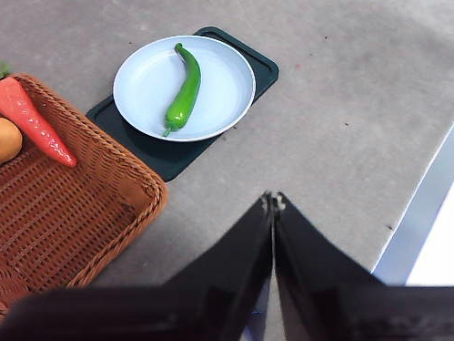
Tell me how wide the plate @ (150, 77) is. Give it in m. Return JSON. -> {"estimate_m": 0.201}
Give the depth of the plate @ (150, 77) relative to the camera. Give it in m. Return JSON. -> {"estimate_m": 0.629}
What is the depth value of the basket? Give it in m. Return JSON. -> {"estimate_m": 0.479}
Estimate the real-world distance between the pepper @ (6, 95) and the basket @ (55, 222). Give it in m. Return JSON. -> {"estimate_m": 0.167}
